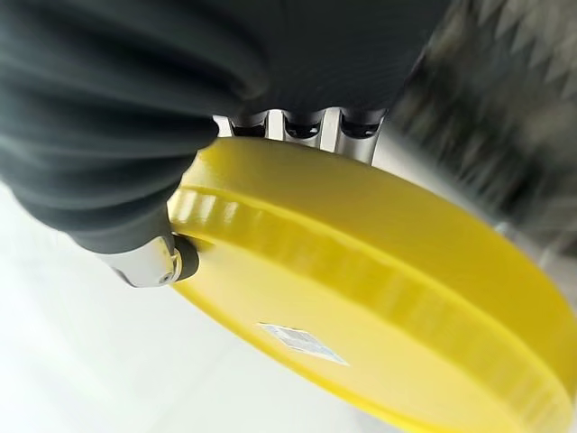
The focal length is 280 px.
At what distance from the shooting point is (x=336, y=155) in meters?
0.097

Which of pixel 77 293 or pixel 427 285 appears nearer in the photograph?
pixel 427 285

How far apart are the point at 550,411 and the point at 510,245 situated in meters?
0.058

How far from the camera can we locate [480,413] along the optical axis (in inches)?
6.28

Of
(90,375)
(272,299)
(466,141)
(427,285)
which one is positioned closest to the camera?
(427,285)

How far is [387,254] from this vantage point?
0.282 feet

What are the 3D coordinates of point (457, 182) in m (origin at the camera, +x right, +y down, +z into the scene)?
(0.215, -0.058, 0.330)

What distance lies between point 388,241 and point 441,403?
0.503 ft

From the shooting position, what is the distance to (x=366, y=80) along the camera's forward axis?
0.252 ft

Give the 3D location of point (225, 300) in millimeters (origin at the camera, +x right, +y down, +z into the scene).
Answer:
(-33, 48, 197)

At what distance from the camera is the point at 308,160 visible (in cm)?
9.5

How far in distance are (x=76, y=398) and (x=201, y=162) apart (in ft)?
2.075

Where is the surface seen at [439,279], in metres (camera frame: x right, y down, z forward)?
(0.050, 0.014, 0.085)

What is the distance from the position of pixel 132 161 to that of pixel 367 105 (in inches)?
2.72

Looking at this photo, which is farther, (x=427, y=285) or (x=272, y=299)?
(x=272, y=299)

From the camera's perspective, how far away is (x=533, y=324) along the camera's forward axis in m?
0.093

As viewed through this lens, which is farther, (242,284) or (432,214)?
(242,284)

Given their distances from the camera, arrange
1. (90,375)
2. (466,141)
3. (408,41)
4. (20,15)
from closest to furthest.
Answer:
(20,15), (408,41), (466,141), (90,375)

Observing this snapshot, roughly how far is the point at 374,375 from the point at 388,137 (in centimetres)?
25.7

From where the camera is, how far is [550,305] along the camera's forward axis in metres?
0.099

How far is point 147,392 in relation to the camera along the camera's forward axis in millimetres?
521

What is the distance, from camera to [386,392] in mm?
213

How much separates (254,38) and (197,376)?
57.2cm
